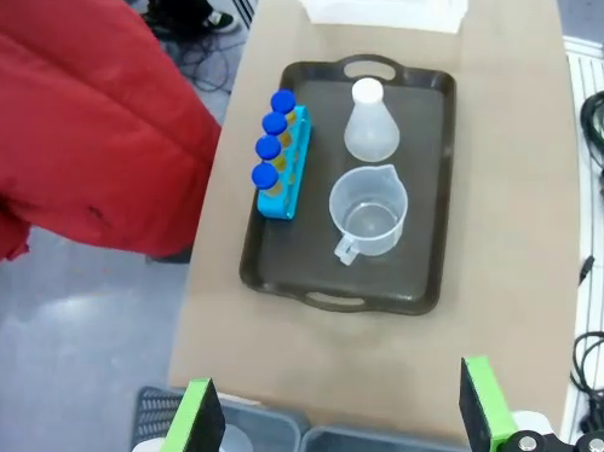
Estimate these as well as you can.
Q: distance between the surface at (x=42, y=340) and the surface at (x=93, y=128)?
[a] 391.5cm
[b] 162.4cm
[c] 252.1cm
[b]
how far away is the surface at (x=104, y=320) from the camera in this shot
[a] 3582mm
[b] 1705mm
[b]
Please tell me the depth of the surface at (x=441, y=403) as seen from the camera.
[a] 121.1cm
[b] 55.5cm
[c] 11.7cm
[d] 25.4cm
[b]
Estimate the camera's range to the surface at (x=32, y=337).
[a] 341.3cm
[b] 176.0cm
[b]
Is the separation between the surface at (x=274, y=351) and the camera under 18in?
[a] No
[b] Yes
[a]
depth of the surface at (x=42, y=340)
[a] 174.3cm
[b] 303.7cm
[a]
